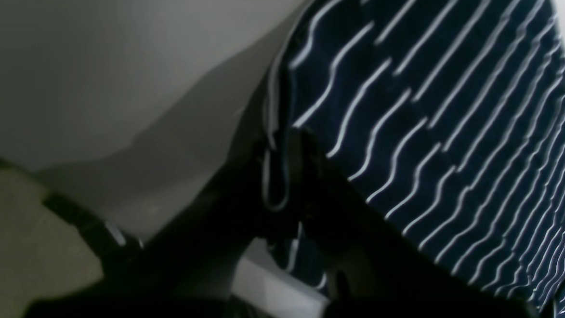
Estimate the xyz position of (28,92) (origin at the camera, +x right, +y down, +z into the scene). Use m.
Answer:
(-0.106, -0.028, 0.107)

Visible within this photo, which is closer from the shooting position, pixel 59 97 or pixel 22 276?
pixel 59 97

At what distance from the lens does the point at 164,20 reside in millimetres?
124

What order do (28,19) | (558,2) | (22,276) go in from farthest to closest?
(22,276) → (558,2) → (28,19)

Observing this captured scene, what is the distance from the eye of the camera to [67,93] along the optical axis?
11.2 cm

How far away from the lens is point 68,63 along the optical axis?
4.39 inches

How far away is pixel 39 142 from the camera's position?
0.110 m

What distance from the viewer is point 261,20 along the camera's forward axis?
0.461ft

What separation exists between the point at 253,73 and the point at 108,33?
6.8cm

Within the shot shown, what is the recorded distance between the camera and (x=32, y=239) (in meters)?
0.776

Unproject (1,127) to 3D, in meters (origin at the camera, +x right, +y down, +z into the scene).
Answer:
(-0.115, -0.013, 0.105)

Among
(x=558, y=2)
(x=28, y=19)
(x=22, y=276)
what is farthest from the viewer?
(x=22, y=276)

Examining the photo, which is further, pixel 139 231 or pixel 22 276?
pixel 22 276

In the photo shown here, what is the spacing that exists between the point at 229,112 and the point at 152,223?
68mm

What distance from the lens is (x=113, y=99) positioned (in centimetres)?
11.9

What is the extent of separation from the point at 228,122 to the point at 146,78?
0.043 metres

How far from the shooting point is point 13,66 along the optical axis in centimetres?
10.5

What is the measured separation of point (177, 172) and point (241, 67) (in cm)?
6.4

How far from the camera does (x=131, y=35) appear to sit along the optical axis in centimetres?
11.9

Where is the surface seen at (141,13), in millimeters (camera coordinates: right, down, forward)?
(-65, -68, 120)

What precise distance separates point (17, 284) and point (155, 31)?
108.0 cm

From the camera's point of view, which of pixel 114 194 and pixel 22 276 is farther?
pixel 22 276
